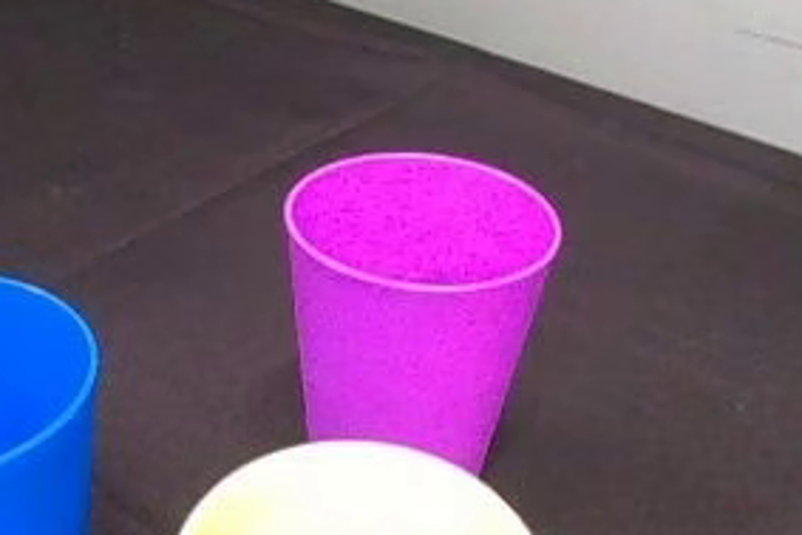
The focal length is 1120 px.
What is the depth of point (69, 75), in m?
0.521
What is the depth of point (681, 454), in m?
0.315
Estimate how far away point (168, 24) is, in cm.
57.5
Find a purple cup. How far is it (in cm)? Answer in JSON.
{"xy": [426, 253], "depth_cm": 30.0}
